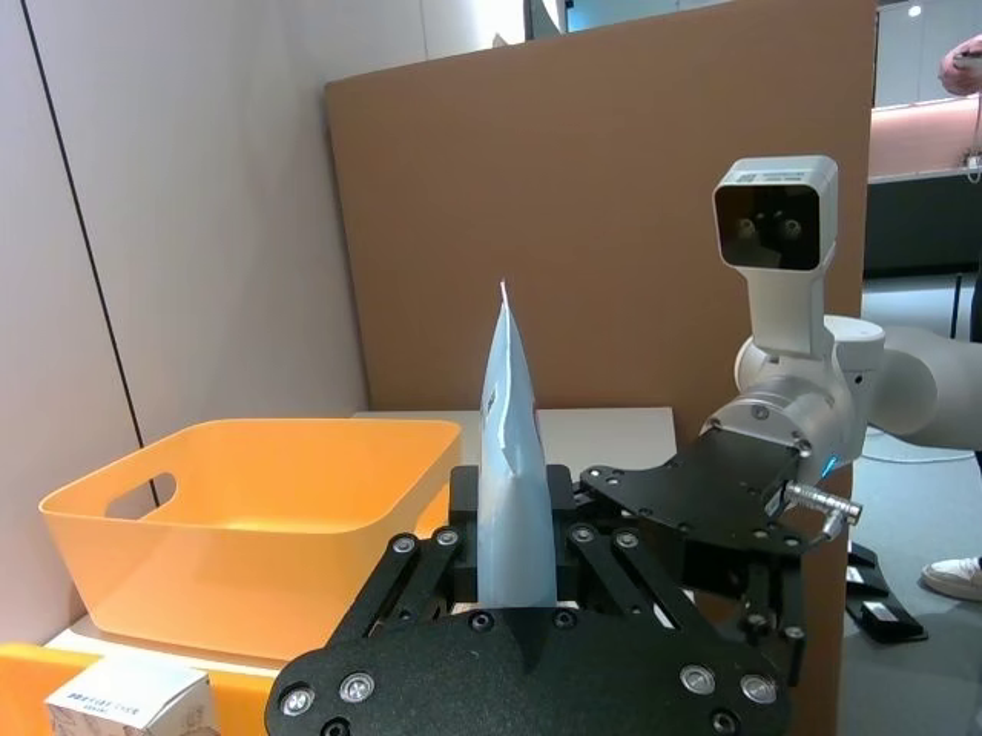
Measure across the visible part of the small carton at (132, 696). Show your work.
Real size: about 7.0 cm
Opposite edges: (49, 696), (210, 696)
Size in pixels = 210 - 49 = 161 px
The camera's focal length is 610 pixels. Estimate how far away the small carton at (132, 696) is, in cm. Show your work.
Depth = focal length * real size / size in pixels = 610 * 7.0 / 161 = 26.5 cm
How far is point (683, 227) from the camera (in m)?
0.778
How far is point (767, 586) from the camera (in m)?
0.197
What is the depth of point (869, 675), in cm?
126.6
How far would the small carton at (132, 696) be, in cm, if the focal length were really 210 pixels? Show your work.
Depth = focal length * real size / size in pixels = 210 * 7.0 / 161 = 9.1 cm
